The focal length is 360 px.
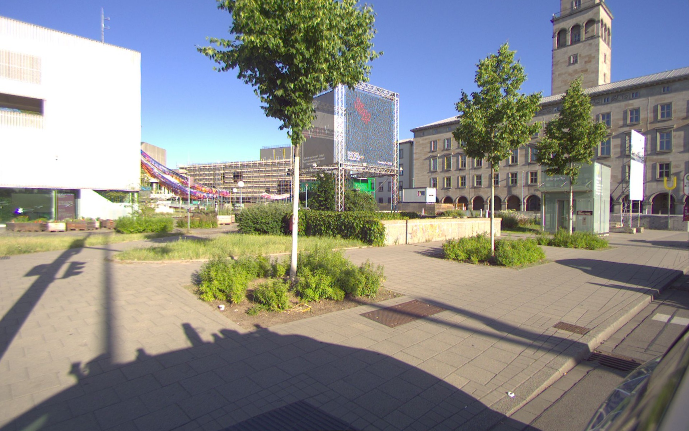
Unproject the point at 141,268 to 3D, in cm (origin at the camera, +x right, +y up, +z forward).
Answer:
(-432, -120, 777)

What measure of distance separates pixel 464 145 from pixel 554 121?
7430 mm

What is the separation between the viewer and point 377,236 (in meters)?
12.9

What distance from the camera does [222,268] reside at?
5857 millimetres

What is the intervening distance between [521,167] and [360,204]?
55789 millimetres

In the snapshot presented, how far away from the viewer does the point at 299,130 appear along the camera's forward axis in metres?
6.92

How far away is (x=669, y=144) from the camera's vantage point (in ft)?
167

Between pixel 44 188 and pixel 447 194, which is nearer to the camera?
pixel 44 188

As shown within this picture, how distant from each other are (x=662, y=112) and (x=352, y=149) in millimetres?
55824

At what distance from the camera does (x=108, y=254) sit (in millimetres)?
9683

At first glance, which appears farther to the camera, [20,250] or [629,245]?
[629,245]

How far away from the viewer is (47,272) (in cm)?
732

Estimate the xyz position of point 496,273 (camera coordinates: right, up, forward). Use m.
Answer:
(3.47, -1.32, 7.91)

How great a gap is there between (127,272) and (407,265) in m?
6.07

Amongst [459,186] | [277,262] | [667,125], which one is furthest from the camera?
[459,186]

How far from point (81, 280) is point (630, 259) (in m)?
13.9

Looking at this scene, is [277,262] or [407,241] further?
[407,241]

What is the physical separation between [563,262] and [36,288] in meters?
11.8

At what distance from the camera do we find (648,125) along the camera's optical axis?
172 ft

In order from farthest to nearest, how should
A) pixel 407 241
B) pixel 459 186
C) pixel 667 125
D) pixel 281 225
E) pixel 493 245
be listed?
pixel 459 186 > pixel 667 125 > pixel 281 225 > pixel 407 241 > pixel 493 245

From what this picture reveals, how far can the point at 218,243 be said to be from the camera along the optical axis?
37.4 ft

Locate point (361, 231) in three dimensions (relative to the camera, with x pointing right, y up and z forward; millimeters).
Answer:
(839, -731, 13490)

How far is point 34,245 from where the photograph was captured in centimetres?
1183
